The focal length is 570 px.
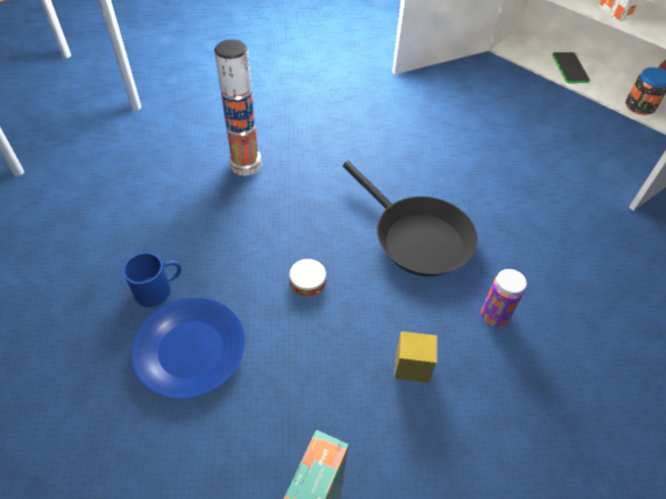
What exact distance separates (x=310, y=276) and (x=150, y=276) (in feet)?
1.215

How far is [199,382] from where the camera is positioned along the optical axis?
45.70 inches

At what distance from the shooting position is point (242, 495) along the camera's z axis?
104.0cm

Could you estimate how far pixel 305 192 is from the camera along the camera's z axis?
1504 mm

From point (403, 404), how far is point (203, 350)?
429mm

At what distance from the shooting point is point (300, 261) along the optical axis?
4.345 ft

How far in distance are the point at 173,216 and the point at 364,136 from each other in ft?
1.918

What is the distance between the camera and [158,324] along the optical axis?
1.234 metres

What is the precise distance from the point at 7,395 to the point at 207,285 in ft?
1.491

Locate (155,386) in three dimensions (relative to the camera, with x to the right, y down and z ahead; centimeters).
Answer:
(-35.4, 27.3, 114.1)

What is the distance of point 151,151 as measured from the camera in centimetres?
158.2

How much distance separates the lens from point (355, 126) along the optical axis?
166.9 centimetres

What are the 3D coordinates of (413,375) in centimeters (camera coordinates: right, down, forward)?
(16.2, 25.5, 116.7)

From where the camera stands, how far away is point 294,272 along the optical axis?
1303 millimetres

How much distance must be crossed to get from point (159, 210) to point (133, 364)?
1.451 ft

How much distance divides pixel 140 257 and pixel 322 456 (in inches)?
26.16

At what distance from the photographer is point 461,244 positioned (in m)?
1.407

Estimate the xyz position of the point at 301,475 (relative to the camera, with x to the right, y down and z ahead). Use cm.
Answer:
(-4.4, 31.1, 79.3)
